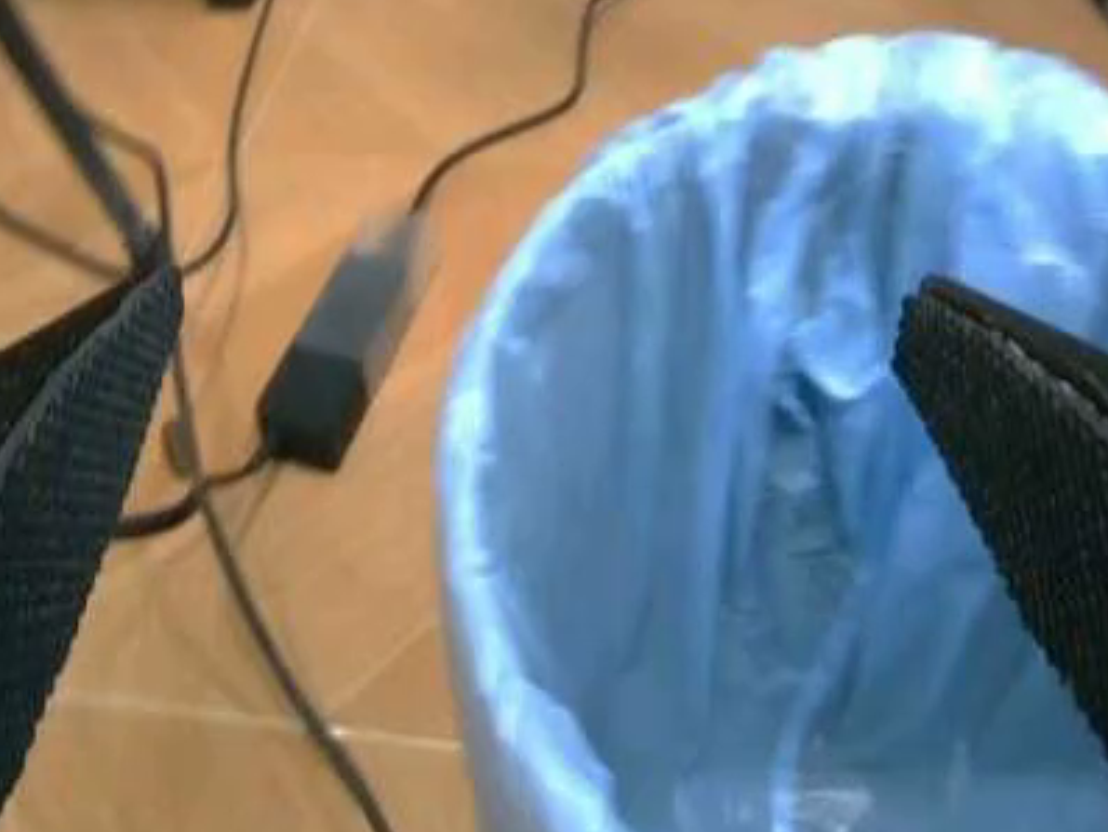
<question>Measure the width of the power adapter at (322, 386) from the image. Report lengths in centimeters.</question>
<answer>5.8 cm.</answer>
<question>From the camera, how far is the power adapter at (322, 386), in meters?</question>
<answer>0.561 m.</answer>
